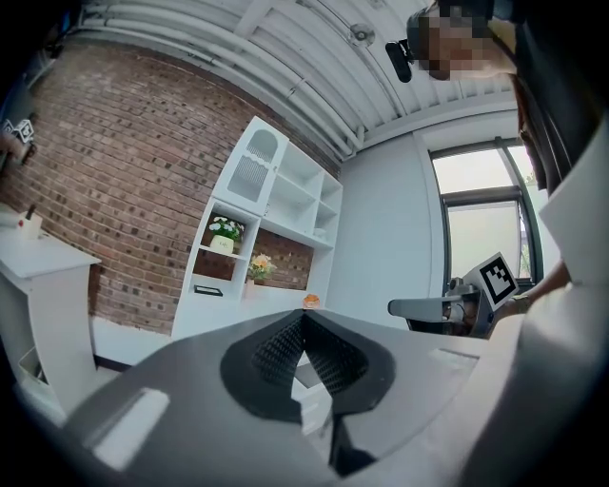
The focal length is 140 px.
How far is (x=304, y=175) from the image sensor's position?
1310 millimetres

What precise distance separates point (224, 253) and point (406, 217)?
1.45 meters

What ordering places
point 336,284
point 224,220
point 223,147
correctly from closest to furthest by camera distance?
1. point 224,220
2. point 223,147
3. point 336,284

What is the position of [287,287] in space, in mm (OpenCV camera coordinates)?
(-159, 442, 1301)

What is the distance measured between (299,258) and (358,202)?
0.94 meters

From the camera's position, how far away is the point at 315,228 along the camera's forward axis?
1310 mm

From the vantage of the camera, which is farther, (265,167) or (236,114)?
(236,114)

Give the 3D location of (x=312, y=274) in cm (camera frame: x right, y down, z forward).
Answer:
(7.4, 32.2, 134.0)

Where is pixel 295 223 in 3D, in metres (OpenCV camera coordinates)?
(-0.083, -0.155, 1.251)

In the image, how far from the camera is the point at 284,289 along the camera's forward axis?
1165 mm

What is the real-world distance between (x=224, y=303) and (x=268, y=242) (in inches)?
25.33

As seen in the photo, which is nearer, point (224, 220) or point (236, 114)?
point (224, 220)

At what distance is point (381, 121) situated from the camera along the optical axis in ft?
4.80

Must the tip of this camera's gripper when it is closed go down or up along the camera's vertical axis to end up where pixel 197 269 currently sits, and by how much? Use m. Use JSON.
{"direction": "down", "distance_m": 0.139}

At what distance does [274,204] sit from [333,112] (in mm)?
1145

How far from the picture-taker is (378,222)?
4.387ft

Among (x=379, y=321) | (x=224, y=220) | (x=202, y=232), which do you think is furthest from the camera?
(x=379, y=321)

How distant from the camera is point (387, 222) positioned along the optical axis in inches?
49.75

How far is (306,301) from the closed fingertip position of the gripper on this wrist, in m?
1.04

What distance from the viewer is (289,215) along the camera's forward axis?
49.14 inches

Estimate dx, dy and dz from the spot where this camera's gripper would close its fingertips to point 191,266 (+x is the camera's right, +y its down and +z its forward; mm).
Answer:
(-539, 70, 457)

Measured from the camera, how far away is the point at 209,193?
0.89 m

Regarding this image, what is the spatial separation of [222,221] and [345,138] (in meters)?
1.94

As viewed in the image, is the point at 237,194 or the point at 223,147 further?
the point at 223,147

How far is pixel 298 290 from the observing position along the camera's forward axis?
126.7 centimetres

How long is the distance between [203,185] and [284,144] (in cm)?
65.1

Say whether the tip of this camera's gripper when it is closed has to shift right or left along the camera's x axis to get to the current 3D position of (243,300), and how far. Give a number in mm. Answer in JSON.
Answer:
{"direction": "left", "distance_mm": 379}
